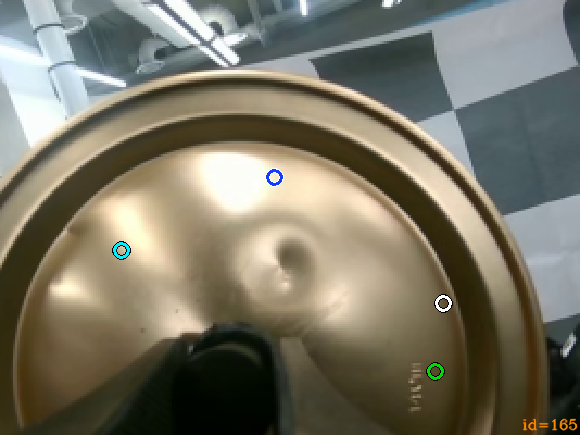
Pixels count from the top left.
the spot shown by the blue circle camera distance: 14.9 centimetres
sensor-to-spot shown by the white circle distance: 14.5 centimetres
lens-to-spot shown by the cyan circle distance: 14.5 centimetres
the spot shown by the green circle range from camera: 14.3 centimetres
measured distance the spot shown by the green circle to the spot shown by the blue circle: 7.8 centimetres
